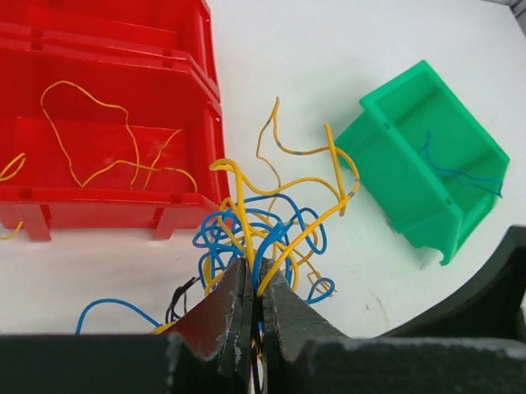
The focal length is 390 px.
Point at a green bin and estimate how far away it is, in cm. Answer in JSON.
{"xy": [433, 182], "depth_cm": 35.5}
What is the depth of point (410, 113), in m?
0.46
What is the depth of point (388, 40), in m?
0.54
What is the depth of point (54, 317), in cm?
28.2
